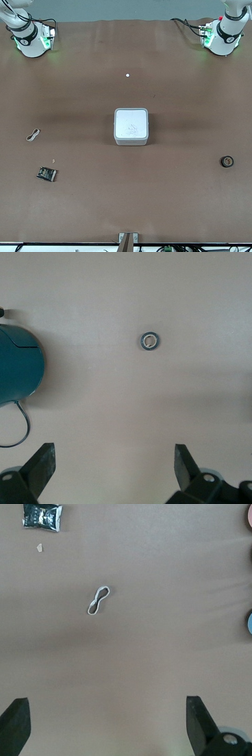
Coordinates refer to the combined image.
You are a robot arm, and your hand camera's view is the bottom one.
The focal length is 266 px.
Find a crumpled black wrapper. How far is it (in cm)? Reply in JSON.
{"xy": [41, 515], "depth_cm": 54.2}
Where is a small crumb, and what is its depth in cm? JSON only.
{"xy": [40, 546], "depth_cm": 57.6}
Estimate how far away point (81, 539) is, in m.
0.575
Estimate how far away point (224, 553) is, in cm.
58.8
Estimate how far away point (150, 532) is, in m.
0.574
